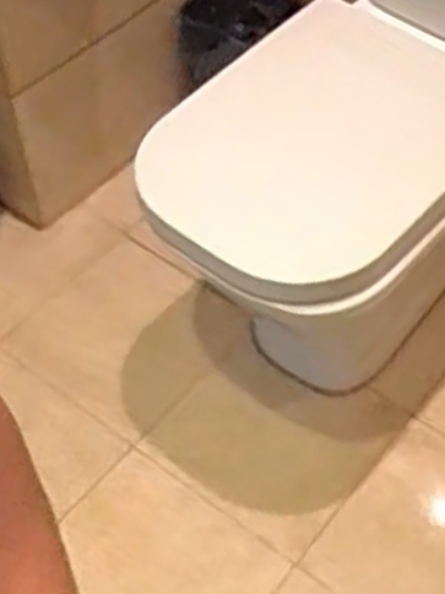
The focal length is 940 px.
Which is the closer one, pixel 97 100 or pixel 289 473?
pixel 289 473

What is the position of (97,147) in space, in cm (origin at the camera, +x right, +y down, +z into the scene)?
(-17.8, -21.3, 136.1)

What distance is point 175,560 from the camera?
1.063 meters

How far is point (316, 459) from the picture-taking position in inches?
44.78

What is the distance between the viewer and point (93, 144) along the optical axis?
1362 mm

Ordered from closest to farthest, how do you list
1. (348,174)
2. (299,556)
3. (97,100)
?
1. (299,556)
2. (348,174)
3. (97,100)

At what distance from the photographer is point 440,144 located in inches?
42.87

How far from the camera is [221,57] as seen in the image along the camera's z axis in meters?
1.267

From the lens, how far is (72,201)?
54.43 inches

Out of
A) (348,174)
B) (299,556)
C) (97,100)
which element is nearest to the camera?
(299,556)

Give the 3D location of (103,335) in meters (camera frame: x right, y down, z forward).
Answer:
(-0.156, 0.051, 1.255)

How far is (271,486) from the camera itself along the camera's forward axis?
1117mm

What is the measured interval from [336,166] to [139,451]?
431mm

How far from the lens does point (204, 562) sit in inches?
41.91

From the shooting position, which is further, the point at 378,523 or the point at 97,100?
the point at 97,100

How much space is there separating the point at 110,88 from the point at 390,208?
1.451 ft

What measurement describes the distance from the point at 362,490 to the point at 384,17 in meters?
0.551

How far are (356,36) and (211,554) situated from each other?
0.609 metres

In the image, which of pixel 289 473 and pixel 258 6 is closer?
pixel 289 473

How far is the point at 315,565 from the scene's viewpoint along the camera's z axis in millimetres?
1067

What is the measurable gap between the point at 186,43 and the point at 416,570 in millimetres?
747

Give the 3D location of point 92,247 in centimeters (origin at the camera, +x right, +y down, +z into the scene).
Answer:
(-18.1, -7.0, 133.5)

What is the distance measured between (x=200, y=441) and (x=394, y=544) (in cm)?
26.1
